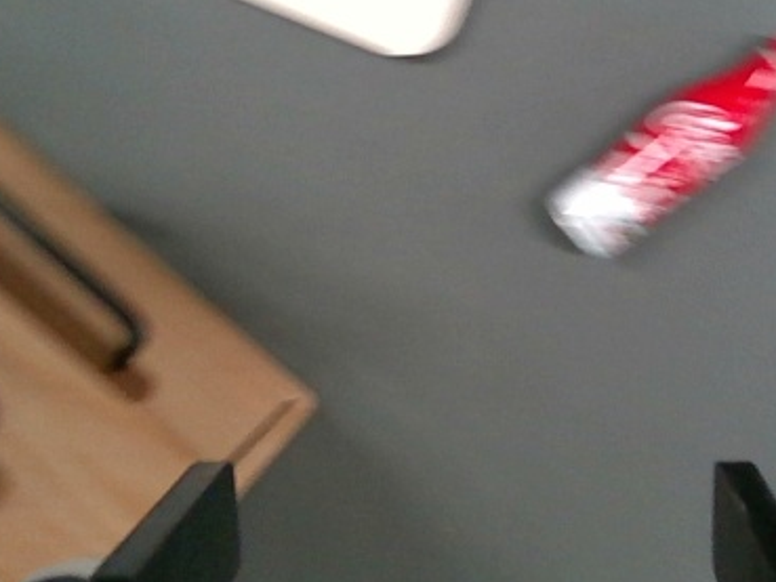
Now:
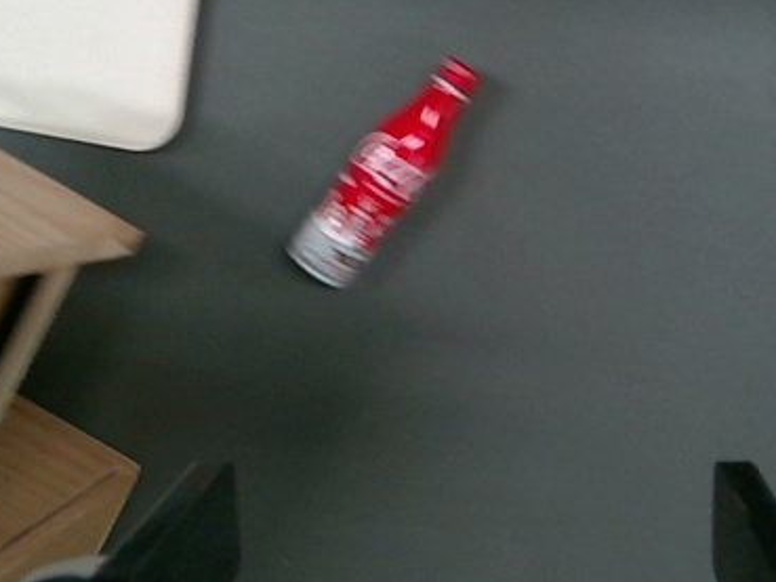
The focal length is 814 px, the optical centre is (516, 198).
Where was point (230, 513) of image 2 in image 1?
on the gripper
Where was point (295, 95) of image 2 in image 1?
[589, 33]
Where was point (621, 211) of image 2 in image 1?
out of view
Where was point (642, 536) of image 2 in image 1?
out of view
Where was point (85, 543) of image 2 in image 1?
[252, 472]
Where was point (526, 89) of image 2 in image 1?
out of view
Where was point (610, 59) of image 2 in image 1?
out of view
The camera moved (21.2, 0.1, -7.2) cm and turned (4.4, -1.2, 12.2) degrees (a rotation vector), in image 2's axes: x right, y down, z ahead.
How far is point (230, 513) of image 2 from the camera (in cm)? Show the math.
Same point in image 1: it moves with the camera, so can't triangulate
Depth by eye ≈ 14.2 cm
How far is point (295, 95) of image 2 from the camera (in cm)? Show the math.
Same point in image 1: (589, 33)
Lens distortion: small
Without the rotation = (589, 33) rotated by (-4.4, 1.2, -12.2) degrees = (575, 83)
Disparity in x = 575 − 295 = 280 px
Pixels from centre = 575 − 516 = 59 px
Depth = (focal length × move right − pixels from centre × move ahead) ÷ disparity = (814 × 21.2 − 59 × (-7.2)) ÷ 280 = (17256.8 − (-424.8)) ÷ 280 = 17681.6 ÷ 280 = 63.1 cm
